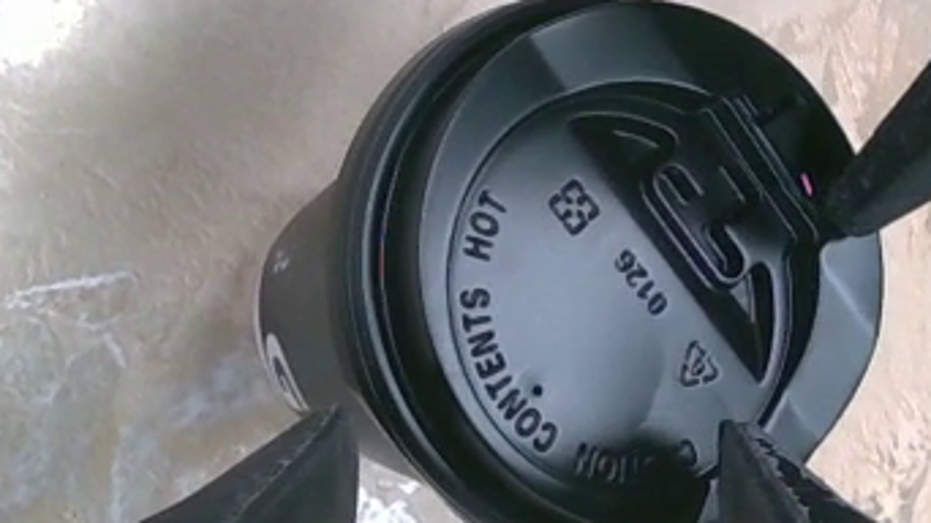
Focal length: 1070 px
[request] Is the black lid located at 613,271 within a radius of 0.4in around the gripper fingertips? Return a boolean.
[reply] False
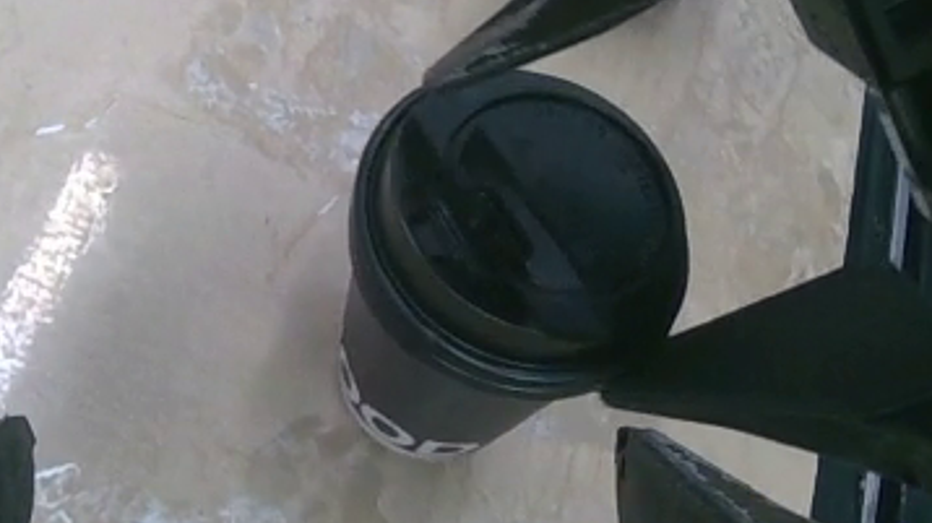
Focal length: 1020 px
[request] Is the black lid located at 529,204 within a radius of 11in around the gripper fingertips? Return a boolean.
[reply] True
